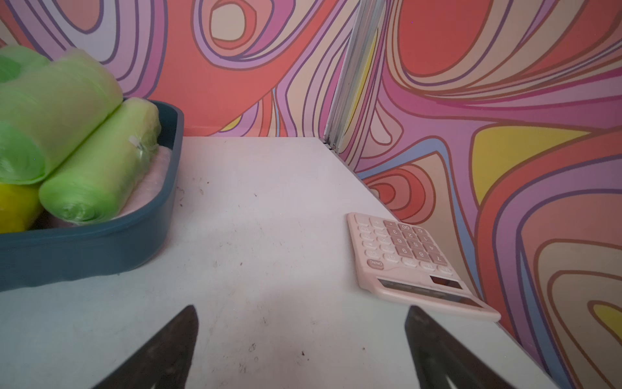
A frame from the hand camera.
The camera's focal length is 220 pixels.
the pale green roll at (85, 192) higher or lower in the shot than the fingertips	higher
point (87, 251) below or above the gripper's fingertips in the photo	above
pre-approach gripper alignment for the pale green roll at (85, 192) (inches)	left: 6.3 / up: 0.7
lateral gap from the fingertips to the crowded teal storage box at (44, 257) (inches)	left: 6.8
